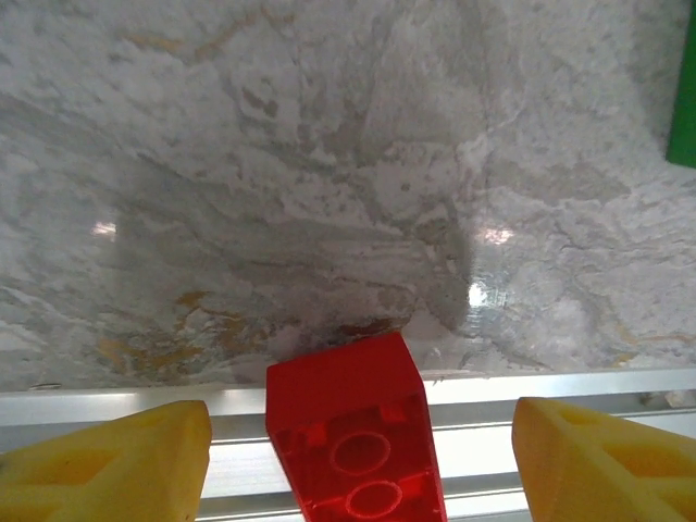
How far away does the surface at x=303, y=377 sit from the point where this was shot?
9.3cm
The surface at x=563, y=261 and the surface at x=454, y=56: which of them is farther from the lens?
The surface at x=563, y=261
Verify: the surface at x=501, y=347 has smaller depth from the camera than the surface at x=285, y=21.
No
Could you estimate how far the surface at x=120, y=95 is from the camera?
7.5cm
